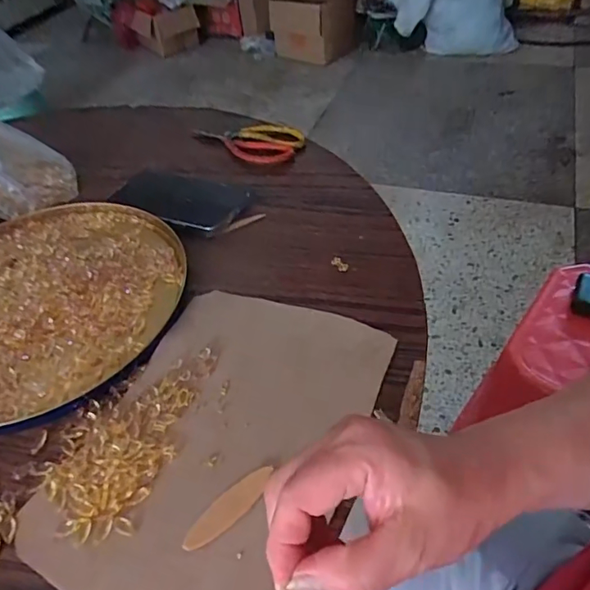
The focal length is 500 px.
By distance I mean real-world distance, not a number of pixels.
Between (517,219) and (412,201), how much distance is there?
323 mm

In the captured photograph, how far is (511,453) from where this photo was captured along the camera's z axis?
26.1cm

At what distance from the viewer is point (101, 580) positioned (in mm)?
306

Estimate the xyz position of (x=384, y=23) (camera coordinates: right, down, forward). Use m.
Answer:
(0.288, -0.872, 1.612)

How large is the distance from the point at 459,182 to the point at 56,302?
1458mm

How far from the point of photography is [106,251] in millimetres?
514

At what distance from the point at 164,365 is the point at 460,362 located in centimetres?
96.8

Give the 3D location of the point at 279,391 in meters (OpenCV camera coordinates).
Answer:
(-0.012, 0.074, 0.388)

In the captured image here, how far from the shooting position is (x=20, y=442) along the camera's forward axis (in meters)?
0.380

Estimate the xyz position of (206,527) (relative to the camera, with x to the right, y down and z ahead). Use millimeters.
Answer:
(-57, 149, 321)

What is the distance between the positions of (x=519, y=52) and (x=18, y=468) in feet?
6.142

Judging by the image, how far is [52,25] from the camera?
172.2cm

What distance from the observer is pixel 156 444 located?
363 mm

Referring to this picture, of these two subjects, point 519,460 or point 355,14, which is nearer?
point 519,460

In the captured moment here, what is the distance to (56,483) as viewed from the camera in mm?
349

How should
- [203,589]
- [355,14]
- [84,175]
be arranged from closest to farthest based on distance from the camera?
1. [203,589]
2. [84,175]
3. [355,14]

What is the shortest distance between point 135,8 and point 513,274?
1595 mm

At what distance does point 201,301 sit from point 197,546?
0.704 ft

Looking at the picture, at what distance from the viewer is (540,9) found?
5.409ft

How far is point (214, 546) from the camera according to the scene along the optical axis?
0.314m

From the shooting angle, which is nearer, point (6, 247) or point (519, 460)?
point (519, 460)

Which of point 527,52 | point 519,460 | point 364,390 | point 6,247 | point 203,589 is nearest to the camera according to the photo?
point 519,460

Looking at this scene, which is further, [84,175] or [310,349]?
[84,175]
